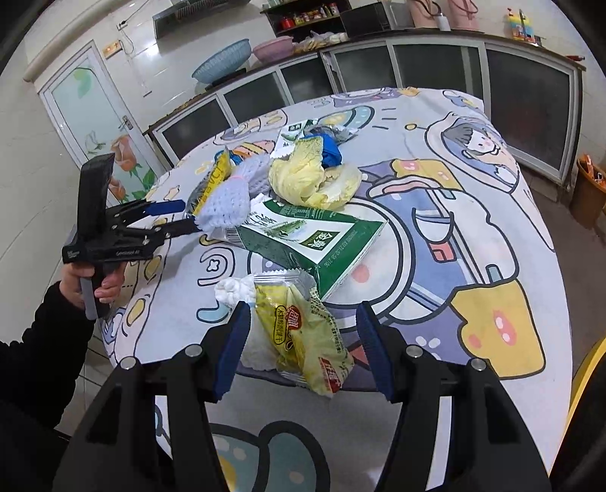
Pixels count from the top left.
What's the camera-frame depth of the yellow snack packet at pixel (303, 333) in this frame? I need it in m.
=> about 0.123m
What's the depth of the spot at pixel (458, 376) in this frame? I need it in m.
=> about 0.061m
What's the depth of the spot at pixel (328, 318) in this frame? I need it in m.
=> about 0.131m
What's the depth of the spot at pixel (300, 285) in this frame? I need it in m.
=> about 0.146m
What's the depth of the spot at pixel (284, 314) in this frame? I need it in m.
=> about 0.138m
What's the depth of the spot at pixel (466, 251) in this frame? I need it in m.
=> about 0.158m
